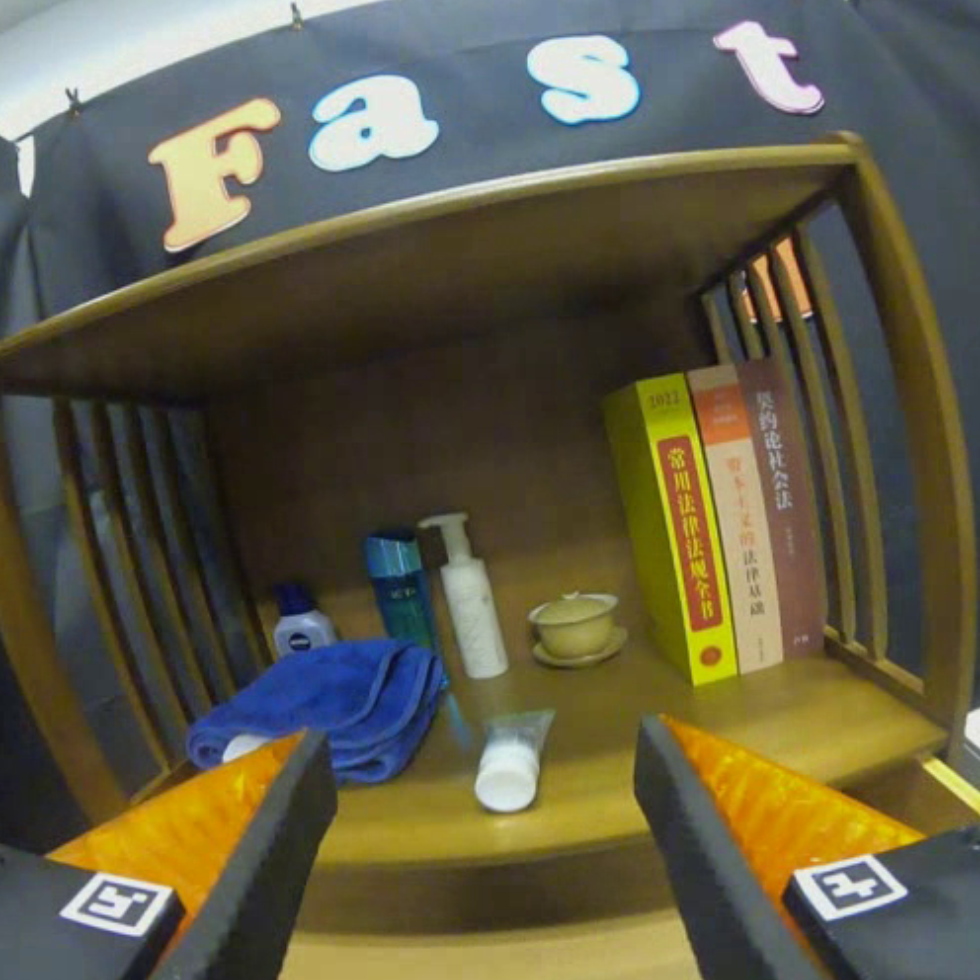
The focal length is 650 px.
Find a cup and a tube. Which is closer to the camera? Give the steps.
Cup: at (575, 623), depth: about 56.0 cm
Tube: at (510, 763), depth: about 36.1 cm
Comparison: 36.1 < 56.0
Closer to the camera: tube
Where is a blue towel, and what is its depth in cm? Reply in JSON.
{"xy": [325, 700], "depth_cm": 44.9}
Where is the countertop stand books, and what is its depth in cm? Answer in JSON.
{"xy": [716, 518], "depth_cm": 46.1}
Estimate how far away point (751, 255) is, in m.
0.442
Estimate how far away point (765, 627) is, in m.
0.465
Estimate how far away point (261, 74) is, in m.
0.933
